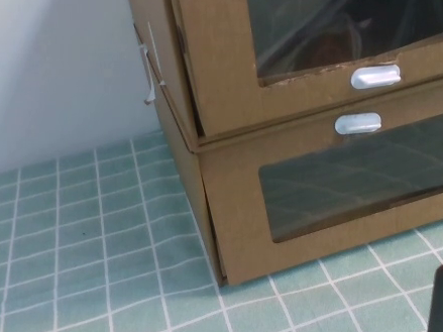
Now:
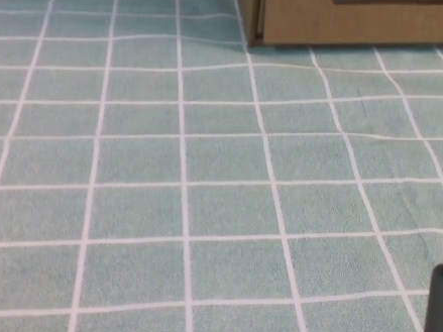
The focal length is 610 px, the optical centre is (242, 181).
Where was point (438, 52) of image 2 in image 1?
[369, 248]
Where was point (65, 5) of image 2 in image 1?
[67, 288]
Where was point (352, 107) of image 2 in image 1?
[311, 330]
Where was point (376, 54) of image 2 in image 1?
[321, 265]
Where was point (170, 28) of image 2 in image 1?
[154, 287]
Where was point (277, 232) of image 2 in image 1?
out of view
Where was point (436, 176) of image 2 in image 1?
out of view
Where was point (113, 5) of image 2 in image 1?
[105, 275]
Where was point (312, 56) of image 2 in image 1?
[271, 282]
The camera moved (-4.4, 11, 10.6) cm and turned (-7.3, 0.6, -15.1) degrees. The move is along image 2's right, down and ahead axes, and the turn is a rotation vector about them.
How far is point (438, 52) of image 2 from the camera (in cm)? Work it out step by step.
Match in image 1: (369, 248)
Lens distortion: small
With the camera's turn undone = (369, 248) rotated by (7.3, -0.6, 15.1) degrees = (350, 200)
Parallax in y = 200 - 52 = 148 px
Pixels from centre = 200 - 181 = 19 px
Depth = (focal length * move down - pixels from centre * move ahead) / parallax = (610 * 11 - 19 * 10.6) / 148 = (6710 - 201.4) / 148 = 6508.6 / 148 = 44.0 cm
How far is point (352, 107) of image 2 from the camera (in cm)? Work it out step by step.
Match in image 1: (311, 330)
Lens distortion: small
With the camera's turn undone = (311, 330) rotated by (7.3, -0.6, 15.1) degrees = (273, 262)
Parallax in y = 262 - 107 = 155 px
Pixels from centre = 262 - 181 = 81 px
Depth = (focal length * move down - pixels from centre * move ahead) / parallax = (610 * 11 - 81 * 10.6) / 155 = (6710 - 858.6) / 155 = 5851.4 / 155 = 37.8 cm
